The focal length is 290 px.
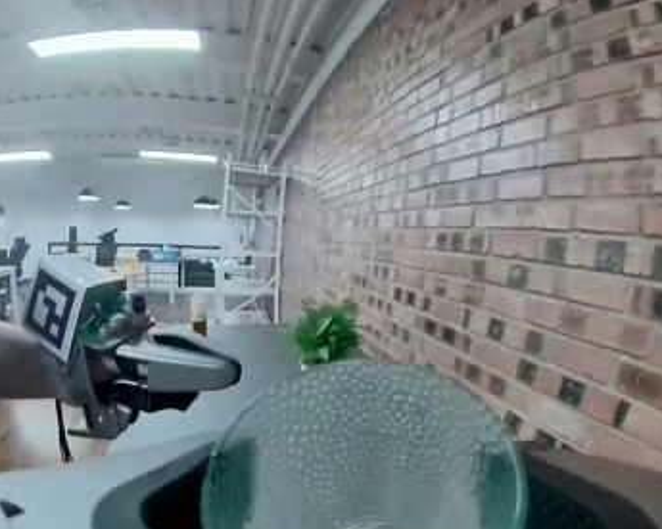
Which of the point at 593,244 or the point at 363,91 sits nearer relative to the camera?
the point at 593,244

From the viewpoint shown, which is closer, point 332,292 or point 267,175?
point 332,292

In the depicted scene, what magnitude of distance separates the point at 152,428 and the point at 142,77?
150.02 inches

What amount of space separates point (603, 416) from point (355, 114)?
4.858ft

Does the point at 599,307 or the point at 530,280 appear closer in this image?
the point at 599,307

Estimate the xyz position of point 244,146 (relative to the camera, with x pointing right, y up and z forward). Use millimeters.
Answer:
(-1283, 1746, 4131)

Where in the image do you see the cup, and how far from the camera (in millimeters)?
(365, 501), 86 millimeters

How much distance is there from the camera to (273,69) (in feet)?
6.820

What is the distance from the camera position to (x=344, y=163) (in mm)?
1456

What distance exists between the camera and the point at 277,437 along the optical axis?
0.089m

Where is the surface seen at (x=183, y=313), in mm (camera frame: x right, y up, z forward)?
(-2265, -709, 4171)

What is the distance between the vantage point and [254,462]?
83mm

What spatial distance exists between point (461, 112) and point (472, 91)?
0.204 feet

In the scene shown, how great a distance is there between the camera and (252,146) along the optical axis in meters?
4.130

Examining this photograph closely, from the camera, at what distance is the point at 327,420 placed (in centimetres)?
9.3

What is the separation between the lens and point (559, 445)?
359mm

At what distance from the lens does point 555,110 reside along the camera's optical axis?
425 mm

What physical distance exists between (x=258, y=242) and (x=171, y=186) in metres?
2.156
